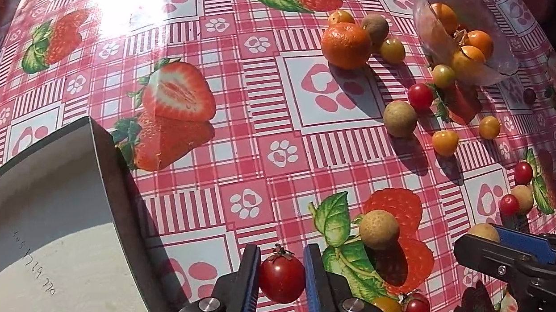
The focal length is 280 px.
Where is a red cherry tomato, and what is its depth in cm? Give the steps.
Position in the image: (281, 280)
Endpoints: (266, 296), (298, 259)
Apparent size = √((298 − 266)² + (296 − 259)²) = 49 px
True size ≈ 2.0 cm
Depth = focal length × true size / apparent size = 280 × 2.0 / 49 = 11.4 cm
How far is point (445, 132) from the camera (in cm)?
18.1
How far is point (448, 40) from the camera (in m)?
0.178
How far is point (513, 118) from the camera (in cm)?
22.6
